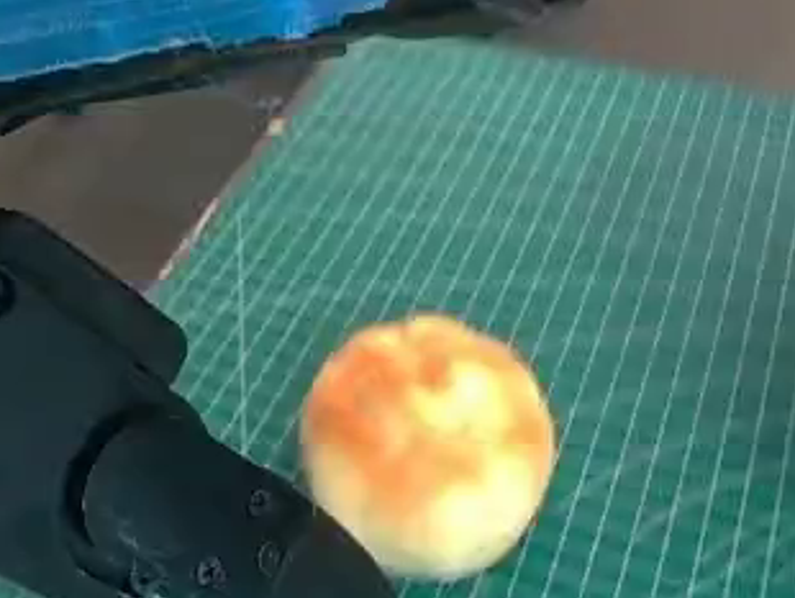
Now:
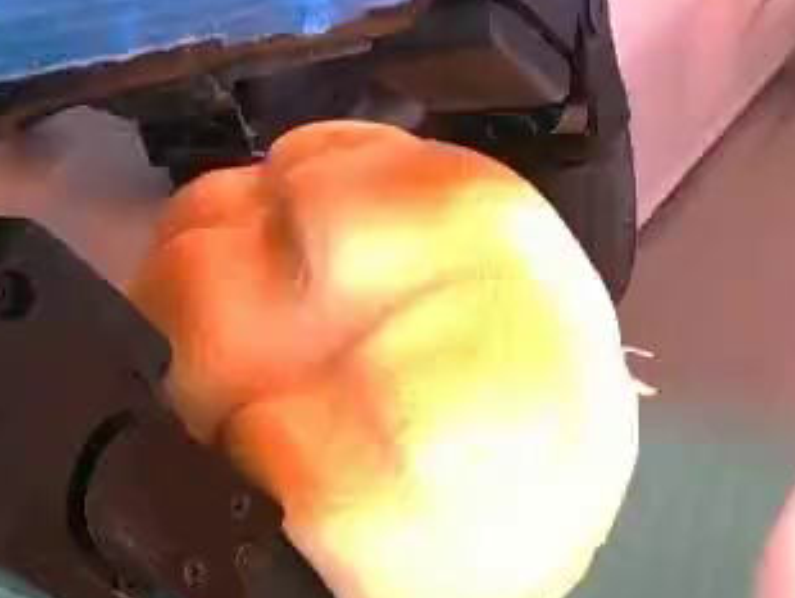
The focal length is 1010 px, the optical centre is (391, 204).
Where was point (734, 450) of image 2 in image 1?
[789, 105]
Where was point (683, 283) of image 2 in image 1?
out of view
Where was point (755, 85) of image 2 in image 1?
out of view
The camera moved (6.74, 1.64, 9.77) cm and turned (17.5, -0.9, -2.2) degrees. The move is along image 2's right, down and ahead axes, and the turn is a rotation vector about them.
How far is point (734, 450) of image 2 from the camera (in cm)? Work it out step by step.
In image 1: (789, 105)
Lens distortion: small
Without the rotation = (789, 105) rotated by (-17.5, 0.9, 2.2) degrees = (813, 433)
Shift in x = 813 - 734 = 79 px
Pixels from centre = 813 - 391 = 422 px
Depth = (focal length × move right - pixels from centre × move ahead) / shift = (1010 × 6.74 - 422 × 9.77) / 79 = (6807.4 - 4122.94) / 79 = 2684.46 / 79 = 34.0 cm
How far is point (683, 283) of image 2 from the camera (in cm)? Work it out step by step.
In image 1: out of view, so can't triangulate
Depth ≈ 165.3 cm
